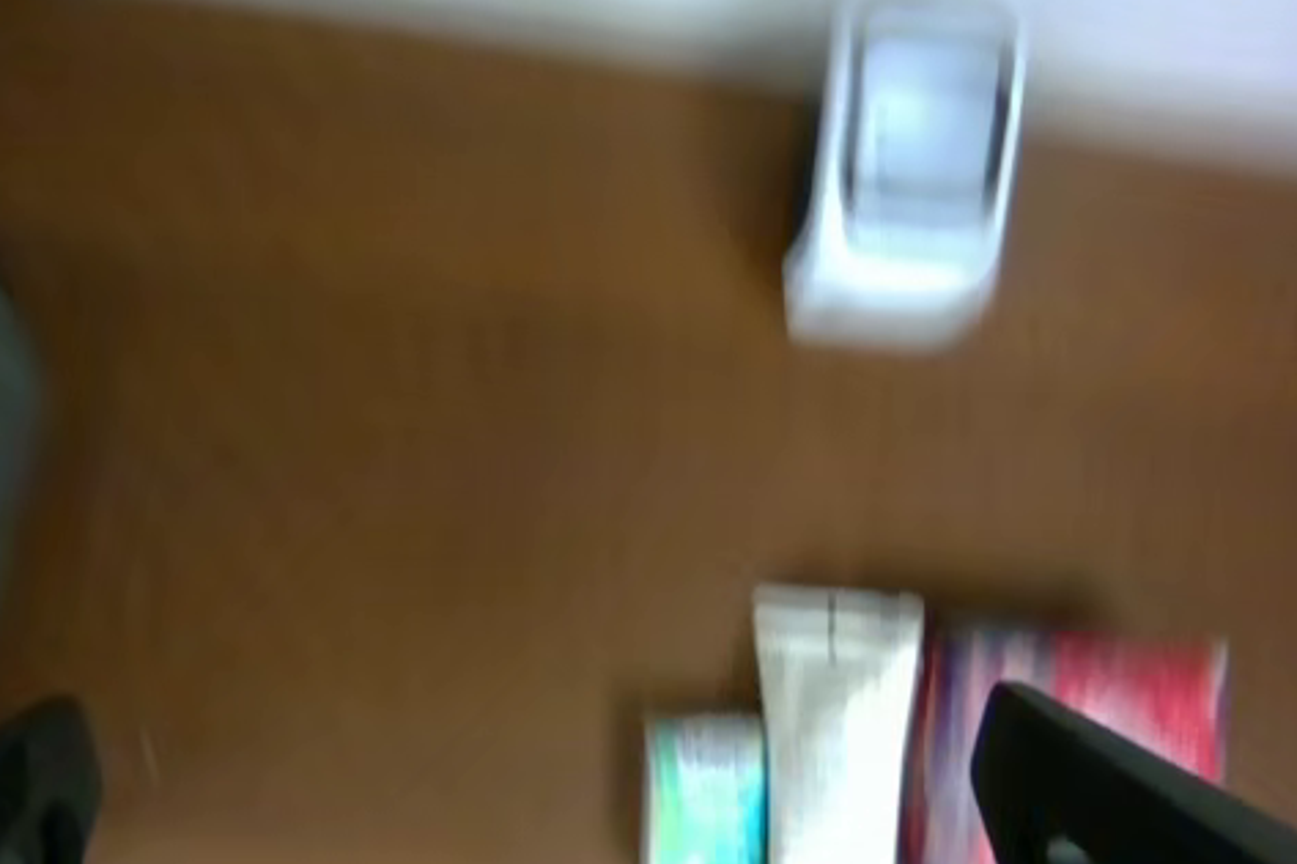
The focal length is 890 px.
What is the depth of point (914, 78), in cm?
39.2
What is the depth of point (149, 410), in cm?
43.1
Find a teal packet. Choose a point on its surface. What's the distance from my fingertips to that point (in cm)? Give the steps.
Where the fingertips would meet: pixel (536, 740), depth ≈ 9.5 cm
Teal packet: pixel (700, 750), depth ≈ 39.8 cm
Ahead = object depth − fingertip depth = 39.8 − 9.5 = 30.3 cm
Right of the fingertips ≈ 7.0 cm
Down from the fingertips ≈ 11.2 cm
Total distance = √(ahead² + right² + down²) = √(30.3² + 7.0² + 11.2²) = 33.1 cm
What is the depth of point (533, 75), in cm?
47.0
